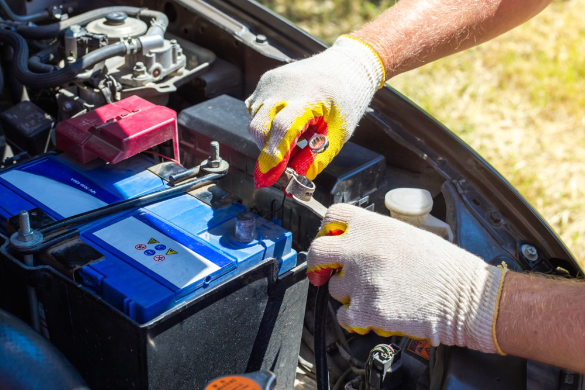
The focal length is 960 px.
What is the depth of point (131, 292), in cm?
75.9
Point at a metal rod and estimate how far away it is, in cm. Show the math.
Position in the image: (132, 202)
Edges: (41, 230), (227, 172)
Size in the image = √((227 − 41)² + (230 − 172)²) = 195 px
Actual size ≈ 17.1 cm
Distance = focal length × actual size / size in the image = 960 × 17.1 / 195 = 84.2 cm
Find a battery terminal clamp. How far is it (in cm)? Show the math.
Position in the image: (301, 191)
Edges: (283, 172), (324, 216)
Size in the image = √((324 − 283)² + (216 − 172)²) = 60 px
Actual size ≈ 5.4 cm
Distance = focal length × actual size / size in the image = 960 × 5.4 / 60 = 86.4 cm
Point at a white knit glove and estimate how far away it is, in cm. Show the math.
Position in the image: (405, 281)
Edges: (314, 241), (495, 320)
Size in the image = √((495 − 314)² + (320 − 241)²) = 197 px
Actual size ≈ 16.3 cm
Distance = focal length × actual size / size in the image = 960 × 16.3 / 197 = 79.4 cm
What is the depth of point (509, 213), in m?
0.952
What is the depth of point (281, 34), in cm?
109.3
